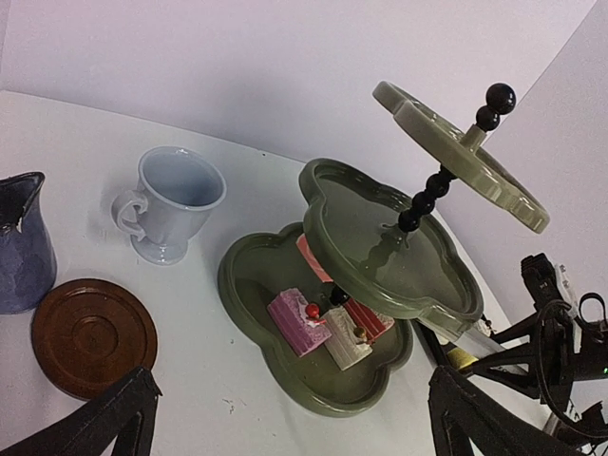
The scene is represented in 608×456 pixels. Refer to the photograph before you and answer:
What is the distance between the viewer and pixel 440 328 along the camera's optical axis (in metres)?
0.254

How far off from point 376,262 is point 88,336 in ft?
0.829

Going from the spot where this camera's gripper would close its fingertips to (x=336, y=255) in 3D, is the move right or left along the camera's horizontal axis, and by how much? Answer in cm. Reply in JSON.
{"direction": "right", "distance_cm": 3.1}

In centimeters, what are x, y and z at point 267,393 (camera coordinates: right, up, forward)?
(-2.6, -16.2, 27.7)

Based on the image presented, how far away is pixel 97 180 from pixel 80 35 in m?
0.235

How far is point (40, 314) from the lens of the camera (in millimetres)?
198

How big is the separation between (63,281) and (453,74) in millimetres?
766

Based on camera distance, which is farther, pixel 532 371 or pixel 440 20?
pixel 440 20

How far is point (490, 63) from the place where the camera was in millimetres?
596

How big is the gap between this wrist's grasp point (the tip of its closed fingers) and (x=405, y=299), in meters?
0.165

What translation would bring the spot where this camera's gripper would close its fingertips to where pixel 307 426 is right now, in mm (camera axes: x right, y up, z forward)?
(12, -144, 178)

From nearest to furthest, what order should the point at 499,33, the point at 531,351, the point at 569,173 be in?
1. the point at 531,351
2. the point at 499,33
3. the point at 569,173

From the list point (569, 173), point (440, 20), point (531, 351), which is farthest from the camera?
point (569, 173)

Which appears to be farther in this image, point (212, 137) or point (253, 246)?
point (212, 137)

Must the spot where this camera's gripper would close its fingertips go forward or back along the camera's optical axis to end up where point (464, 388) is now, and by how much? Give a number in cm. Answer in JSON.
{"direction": "back", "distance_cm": 1.9}

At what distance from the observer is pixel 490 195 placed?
0.182m

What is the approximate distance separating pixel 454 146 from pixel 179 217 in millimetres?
222

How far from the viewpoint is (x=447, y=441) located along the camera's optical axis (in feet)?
0.246

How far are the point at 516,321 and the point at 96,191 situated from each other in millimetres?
995

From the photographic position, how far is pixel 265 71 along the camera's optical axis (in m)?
0.494

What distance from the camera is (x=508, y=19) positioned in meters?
0.515

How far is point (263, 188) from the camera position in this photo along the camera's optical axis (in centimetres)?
51.6

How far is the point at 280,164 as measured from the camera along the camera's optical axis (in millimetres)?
601

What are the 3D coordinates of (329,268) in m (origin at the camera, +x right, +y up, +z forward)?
(0.025, -0.034, 0.239)

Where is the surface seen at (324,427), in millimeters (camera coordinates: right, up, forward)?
(29, -204, 277)

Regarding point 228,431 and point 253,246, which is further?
point 253,246

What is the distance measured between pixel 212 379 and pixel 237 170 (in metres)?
0.338
